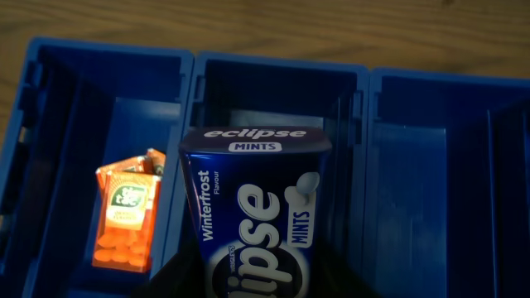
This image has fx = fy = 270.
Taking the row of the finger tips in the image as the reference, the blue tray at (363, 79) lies above it.
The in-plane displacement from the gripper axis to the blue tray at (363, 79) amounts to 0.05 meters right and 0.04 meters up.
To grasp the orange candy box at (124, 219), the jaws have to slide left.
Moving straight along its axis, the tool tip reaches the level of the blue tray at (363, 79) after 0.08 meters.
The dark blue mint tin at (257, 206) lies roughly 0.04 meters from the fingertips.
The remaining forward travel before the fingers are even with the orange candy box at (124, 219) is 0.05 meters.
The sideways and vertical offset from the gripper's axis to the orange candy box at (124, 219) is 0.09 meters left and 0.04 meters down.
